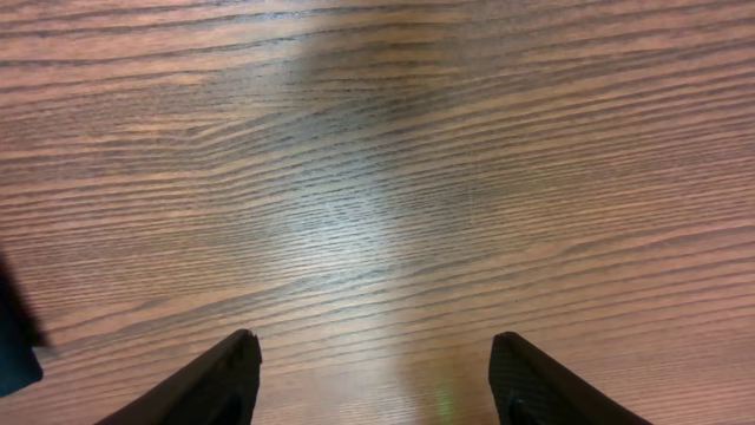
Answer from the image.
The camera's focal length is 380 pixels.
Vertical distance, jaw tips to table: 0.094m.
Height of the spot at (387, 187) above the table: 0.000m.
